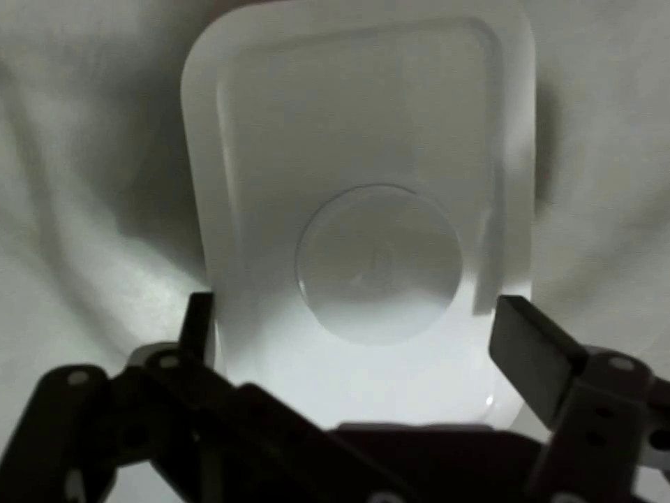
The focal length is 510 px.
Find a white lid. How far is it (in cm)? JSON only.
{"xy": [359, 100], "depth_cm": 16.9}
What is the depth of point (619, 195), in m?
0.20
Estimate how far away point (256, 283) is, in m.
0.18
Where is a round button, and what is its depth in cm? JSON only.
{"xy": [377, 256], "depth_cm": 17.9}
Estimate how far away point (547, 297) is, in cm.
21.3
